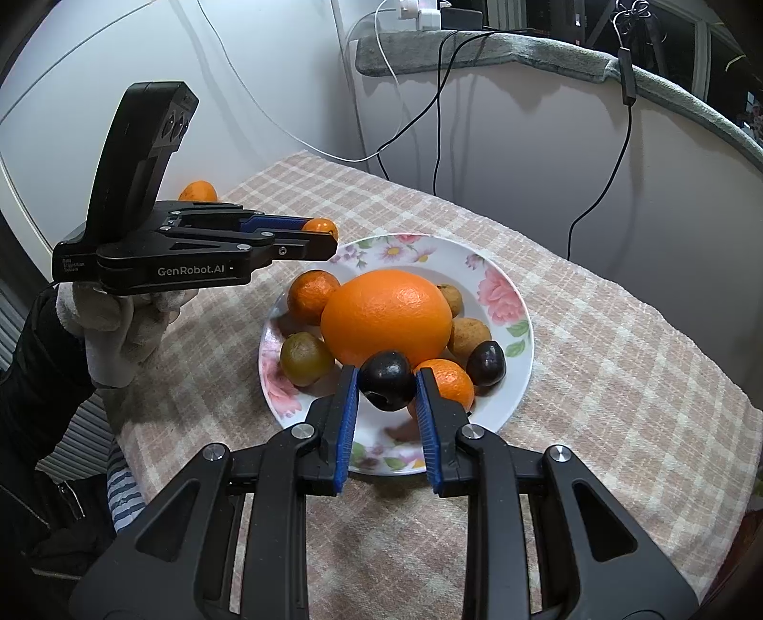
Would the greenish fruit at pixel <305, 358> have to move leftward in the image to sit directly above or below the dark plum? no
One statement says the flowered plate at pixel <513, 305> is right of the image centre; another says it is left. Which should be rejected, the second or the first? the second
If this image were projected onto a thin screen and watched from behind the screen, would the dark plum appear to the right or left of the greenish fruit at pixel <305, 358>? left
